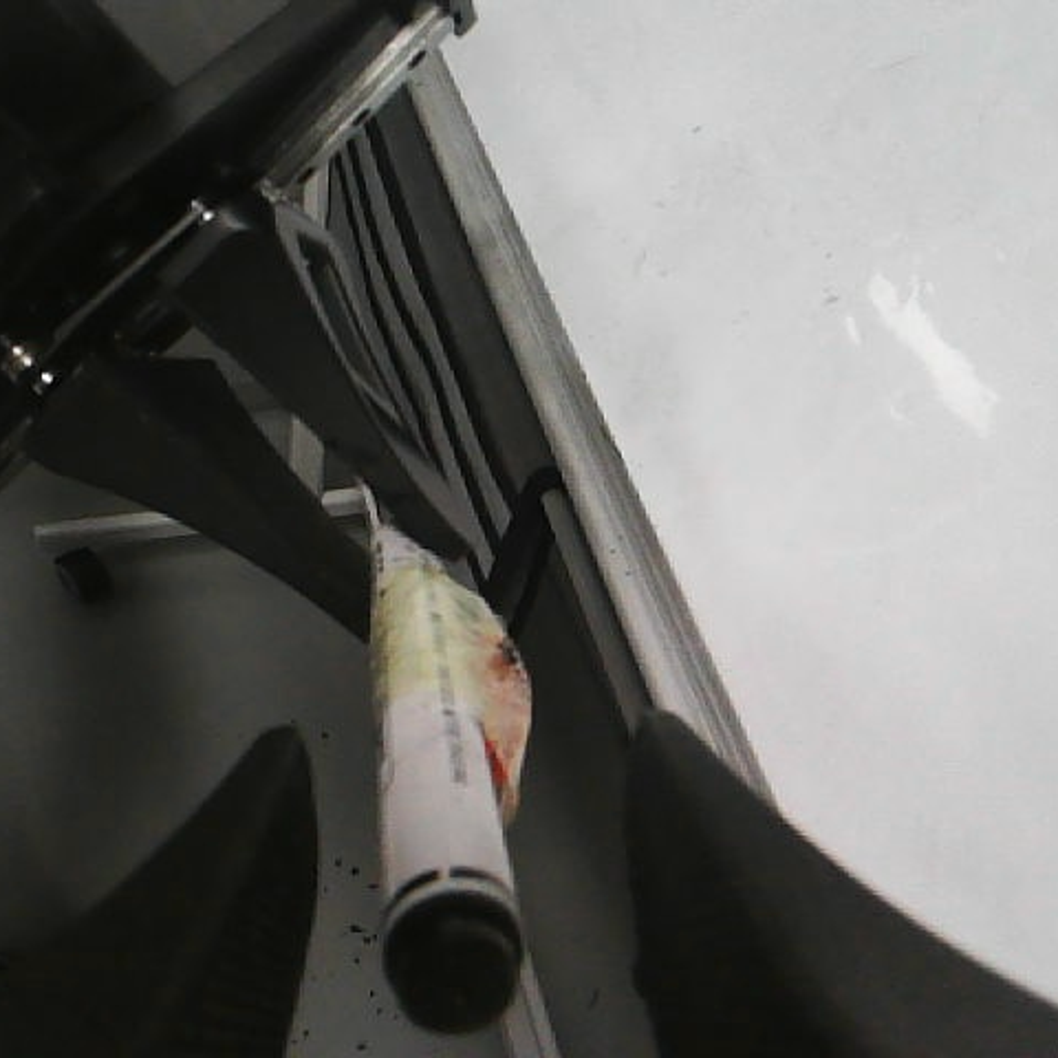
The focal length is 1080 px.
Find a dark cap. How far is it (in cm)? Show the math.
Location: (450, 955)
Edge pixels: (384, 963), (519, 963)
Apparent span = 519 - 384 = 135 px
Physical span ≈ 1.3 cm
Distance = focal length × physical span / apparent span = 1080 × 1.3 / 135 = 10.4 cm
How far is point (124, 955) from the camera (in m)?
0.07
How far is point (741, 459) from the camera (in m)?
0.30
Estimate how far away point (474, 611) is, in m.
0.16
